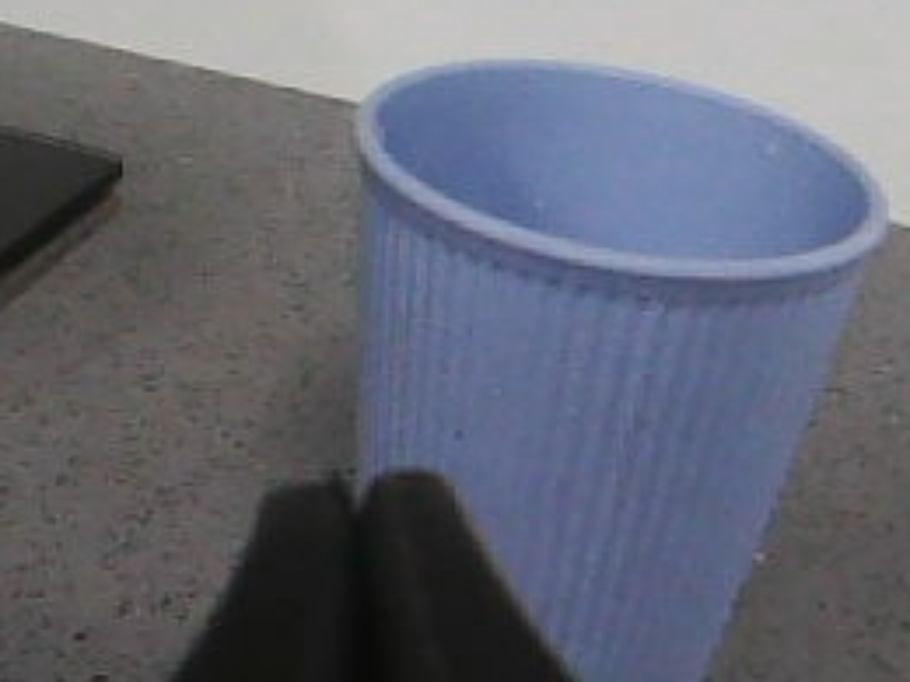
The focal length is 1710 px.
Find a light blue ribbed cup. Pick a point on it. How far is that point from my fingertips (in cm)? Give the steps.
Where the fingertips would meet: pixel (383, 607), depth ≈ 11.7 cm
Light blue ribbed cup: pixel (565, 194), depth ≈ 30.3 cm
Ahead = object depth − fingertip depth = 30.3 − 11.7 = 18.6 cm
Right of the fingertips ≈ 3.3 cm
Down from the fingertips ≈ -2.3 cm
Distance = √(ahead² + right² + down²) = √(18.6² + 3.3² + (-2.3)²) = 19.0 cm
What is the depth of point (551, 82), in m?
0.301
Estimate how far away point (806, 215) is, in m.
0.274
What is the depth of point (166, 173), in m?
0.504
